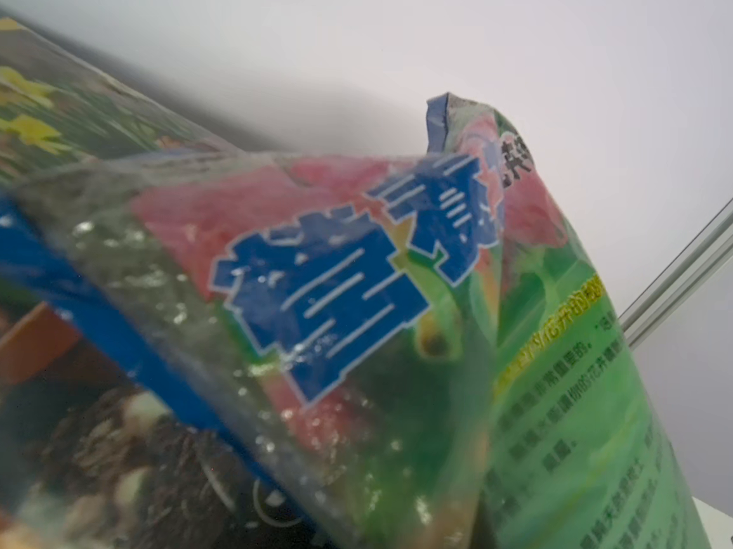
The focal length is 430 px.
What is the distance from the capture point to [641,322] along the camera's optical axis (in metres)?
0.48

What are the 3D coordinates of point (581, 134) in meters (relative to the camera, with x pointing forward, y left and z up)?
(0.324, -0.172, 0.104)

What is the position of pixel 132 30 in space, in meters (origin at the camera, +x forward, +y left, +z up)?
(0.257, 0.128, 0.126)

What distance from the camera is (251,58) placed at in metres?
0.27

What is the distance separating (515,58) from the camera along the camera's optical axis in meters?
0.28

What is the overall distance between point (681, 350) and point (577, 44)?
399 mm

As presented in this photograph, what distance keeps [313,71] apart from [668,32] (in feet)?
0.82

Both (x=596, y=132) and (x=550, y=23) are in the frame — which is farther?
(x=596, y=132)

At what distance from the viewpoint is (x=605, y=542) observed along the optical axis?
105 mm

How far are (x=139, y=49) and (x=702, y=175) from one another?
460mm

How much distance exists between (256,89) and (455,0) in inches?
5.18

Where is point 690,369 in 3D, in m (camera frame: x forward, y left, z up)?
(0.486, -0.406, -0.112)

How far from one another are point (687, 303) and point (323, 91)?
1.531ft

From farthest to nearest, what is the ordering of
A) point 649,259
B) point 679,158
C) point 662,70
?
1. point 649,259
2. point 679,158
3. point 662,70

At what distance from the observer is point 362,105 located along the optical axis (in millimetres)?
289

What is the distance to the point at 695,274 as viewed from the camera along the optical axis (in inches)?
17.11

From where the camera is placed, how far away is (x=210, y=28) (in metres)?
0.26

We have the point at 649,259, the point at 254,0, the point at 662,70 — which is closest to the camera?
the point at 254,0

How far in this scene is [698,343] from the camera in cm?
47.2

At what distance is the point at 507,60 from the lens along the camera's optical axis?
10.98 inches

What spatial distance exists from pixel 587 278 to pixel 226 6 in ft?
0.77

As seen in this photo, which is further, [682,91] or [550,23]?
[682,91]
